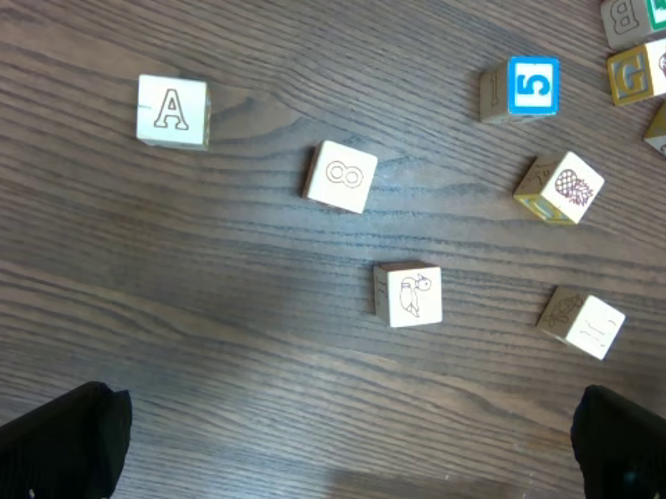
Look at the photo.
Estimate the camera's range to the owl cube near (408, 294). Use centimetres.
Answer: It's roughly 23.9 centimetres from the lens.
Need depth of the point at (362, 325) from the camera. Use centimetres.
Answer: Looks like 26.7 centimetres.
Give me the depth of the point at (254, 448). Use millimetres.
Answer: The point at (254, 448) sits about 262 millimetres away.
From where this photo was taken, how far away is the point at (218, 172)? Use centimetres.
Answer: It's 24.5 centimetres away.
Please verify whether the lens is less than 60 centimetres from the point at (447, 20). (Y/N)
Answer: Y
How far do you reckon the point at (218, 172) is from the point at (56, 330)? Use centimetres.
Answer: That's roughly 11.9 centimetres.
